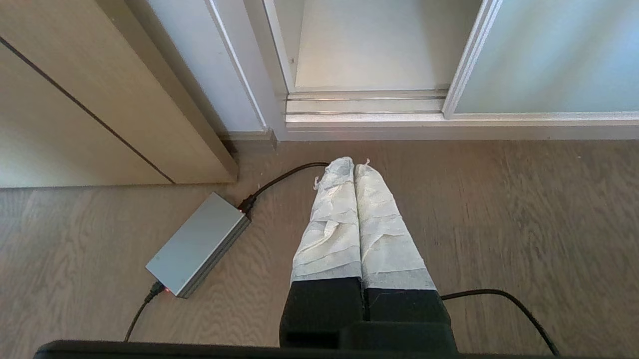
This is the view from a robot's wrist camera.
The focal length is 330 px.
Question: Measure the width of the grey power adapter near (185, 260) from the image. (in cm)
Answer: 10.7 cm

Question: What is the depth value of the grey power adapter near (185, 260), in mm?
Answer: 663 mm

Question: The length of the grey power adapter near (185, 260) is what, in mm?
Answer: 204 mm

